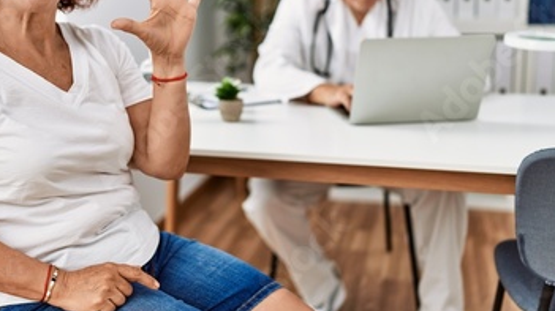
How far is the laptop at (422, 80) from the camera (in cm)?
189.0
